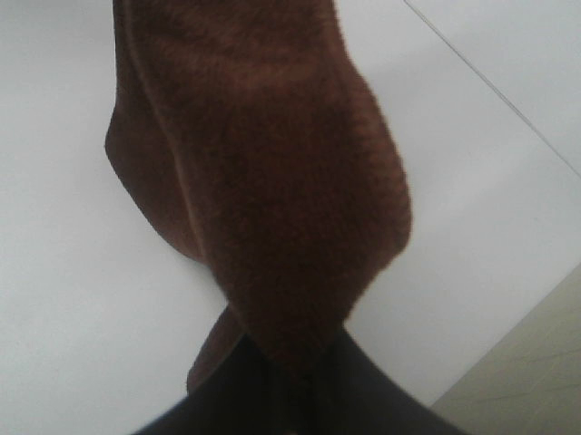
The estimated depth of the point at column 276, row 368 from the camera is 79 mm.
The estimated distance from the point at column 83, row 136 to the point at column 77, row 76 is 44 mm.
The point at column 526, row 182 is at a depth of 415 mm.
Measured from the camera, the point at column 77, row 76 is 307 mm away.
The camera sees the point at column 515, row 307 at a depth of 365 mm.
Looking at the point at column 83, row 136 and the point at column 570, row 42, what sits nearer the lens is the point at column 83, row 136.
